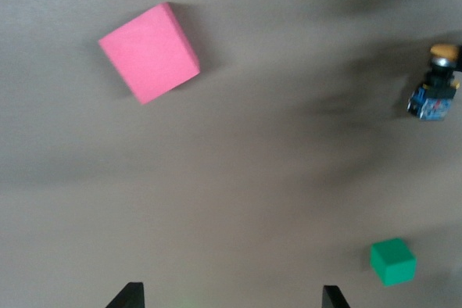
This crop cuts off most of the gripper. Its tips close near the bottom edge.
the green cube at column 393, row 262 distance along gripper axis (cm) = 30
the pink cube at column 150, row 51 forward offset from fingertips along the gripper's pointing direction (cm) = 10
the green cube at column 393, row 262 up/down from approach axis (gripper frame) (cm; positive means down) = 8
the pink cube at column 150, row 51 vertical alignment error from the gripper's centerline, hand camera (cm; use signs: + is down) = -17
